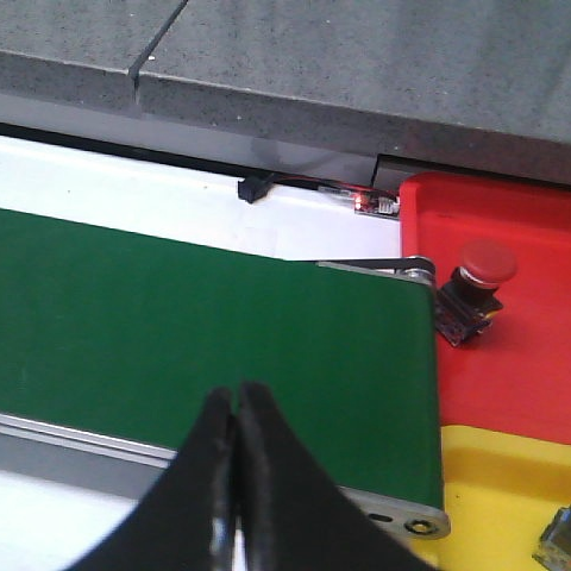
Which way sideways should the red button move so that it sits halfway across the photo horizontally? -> Left
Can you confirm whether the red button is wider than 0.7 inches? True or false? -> True
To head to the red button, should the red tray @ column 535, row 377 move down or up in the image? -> Up
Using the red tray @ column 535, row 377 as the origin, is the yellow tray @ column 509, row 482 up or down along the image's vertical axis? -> Down
